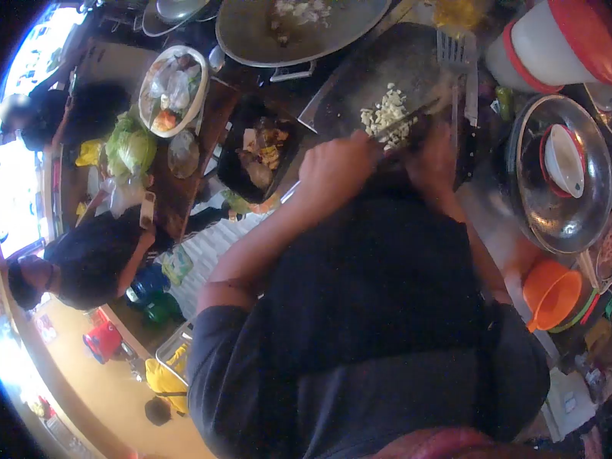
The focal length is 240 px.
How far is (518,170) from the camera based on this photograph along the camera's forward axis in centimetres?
25.6

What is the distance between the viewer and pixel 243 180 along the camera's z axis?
1052mm

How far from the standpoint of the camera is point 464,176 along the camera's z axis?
0.346 meters

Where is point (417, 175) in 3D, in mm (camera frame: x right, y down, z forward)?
(183, -91, 352)

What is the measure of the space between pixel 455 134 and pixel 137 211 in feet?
3.823

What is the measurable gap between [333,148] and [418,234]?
163mm

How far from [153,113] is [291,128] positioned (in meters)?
0.592

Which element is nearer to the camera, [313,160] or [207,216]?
[313,160]

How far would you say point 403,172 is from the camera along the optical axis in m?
0.356

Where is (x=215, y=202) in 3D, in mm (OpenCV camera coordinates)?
(-653, -196, 1601)

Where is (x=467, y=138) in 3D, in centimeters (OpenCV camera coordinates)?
(28.5, -16.7, 32.8)

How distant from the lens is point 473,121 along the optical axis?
0.315 m

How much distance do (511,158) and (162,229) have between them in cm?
114.8

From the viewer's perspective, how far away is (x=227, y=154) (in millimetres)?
1053

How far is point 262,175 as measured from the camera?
1.014 metres

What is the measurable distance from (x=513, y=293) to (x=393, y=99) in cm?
57.0

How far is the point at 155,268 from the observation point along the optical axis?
1.825 metres

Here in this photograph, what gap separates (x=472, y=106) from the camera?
30.6 cm

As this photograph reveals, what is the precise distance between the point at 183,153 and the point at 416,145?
0.767m
